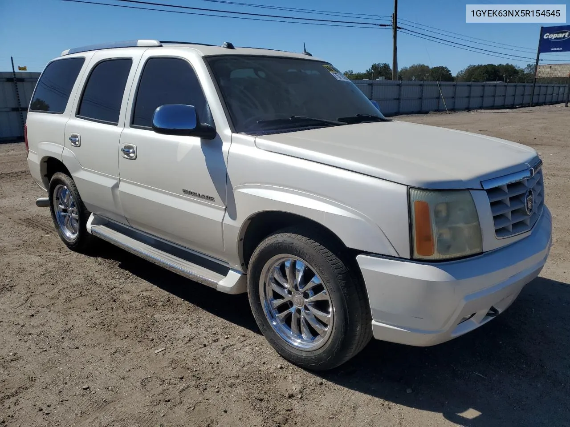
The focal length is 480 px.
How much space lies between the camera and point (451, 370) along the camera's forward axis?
308 cm

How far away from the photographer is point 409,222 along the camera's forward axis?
243 cm

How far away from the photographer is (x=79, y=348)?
341cm

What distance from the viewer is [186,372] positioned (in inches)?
122

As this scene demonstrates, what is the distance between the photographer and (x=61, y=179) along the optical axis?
502 centimetres

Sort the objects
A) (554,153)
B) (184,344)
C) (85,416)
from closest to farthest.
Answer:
(85,416) → (184,344) → (554,153)

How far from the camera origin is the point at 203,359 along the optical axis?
3.25 metres

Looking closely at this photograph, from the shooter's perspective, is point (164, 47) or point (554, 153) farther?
point (554, 153)

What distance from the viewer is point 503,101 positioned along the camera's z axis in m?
46.8

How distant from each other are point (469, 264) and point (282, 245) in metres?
1.07

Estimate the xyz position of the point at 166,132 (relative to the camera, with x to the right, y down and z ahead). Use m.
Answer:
(-0.79, -0.54, 3.22)

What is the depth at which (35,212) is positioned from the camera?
7.16 m

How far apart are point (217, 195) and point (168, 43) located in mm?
1693

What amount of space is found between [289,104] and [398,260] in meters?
1.66

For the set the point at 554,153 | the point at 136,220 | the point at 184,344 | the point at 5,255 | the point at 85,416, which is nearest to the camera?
the point at 85,416

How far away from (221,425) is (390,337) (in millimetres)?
1031

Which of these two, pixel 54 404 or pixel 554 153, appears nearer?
pixel 54 404

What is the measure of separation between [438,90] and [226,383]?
37.0 m

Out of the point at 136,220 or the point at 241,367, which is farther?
the point at 136,220

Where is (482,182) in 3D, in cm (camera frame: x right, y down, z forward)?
(105, -17, 258)

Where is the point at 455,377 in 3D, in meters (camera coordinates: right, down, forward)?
(1.06, 1.02, 3.00)

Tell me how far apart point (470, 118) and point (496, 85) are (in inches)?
778

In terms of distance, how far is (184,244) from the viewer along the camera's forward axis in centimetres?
377
